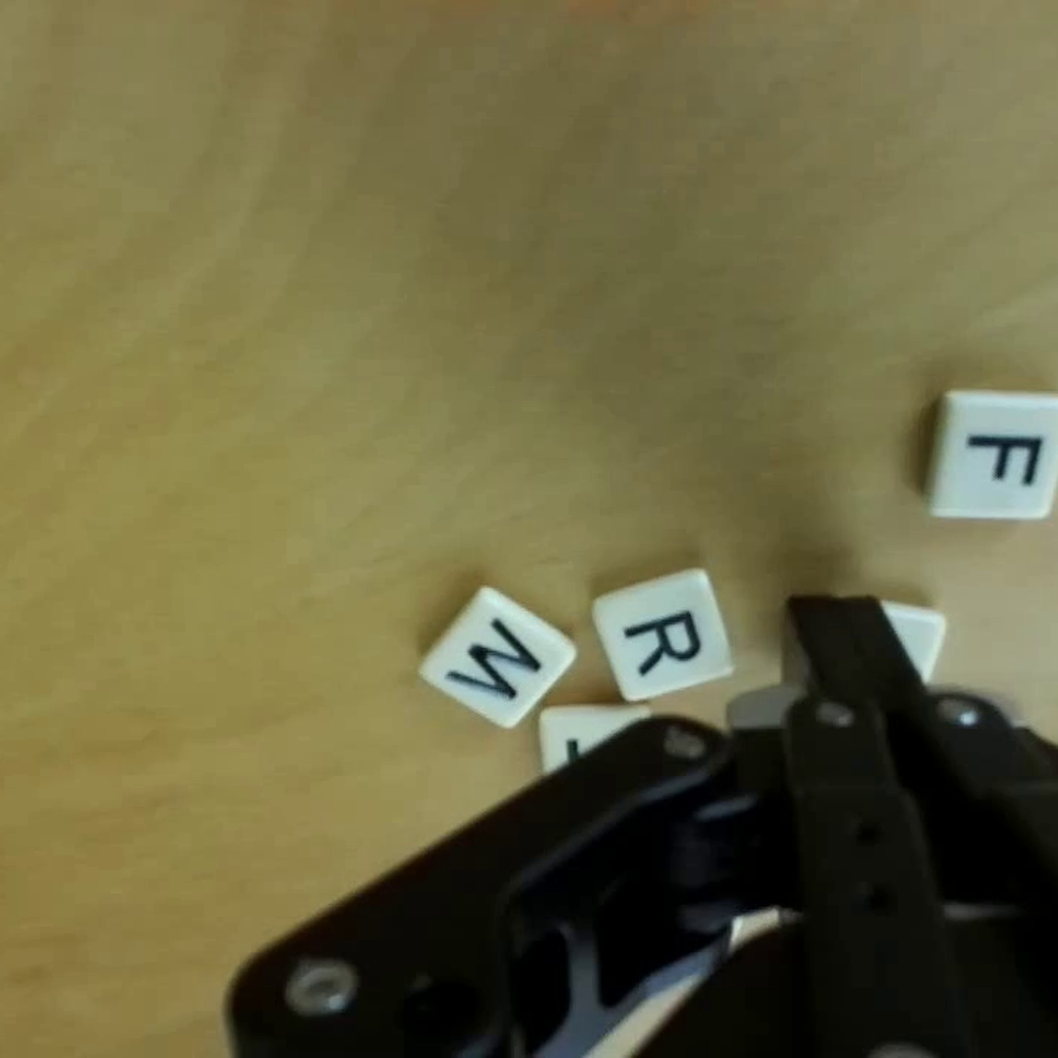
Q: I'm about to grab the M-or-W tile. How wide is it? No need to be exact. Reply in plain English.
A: About 2 centimetres.
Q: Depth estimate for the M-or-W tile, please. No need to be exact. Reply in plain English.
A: The M-or-W tile sits about 17 centimetres away.
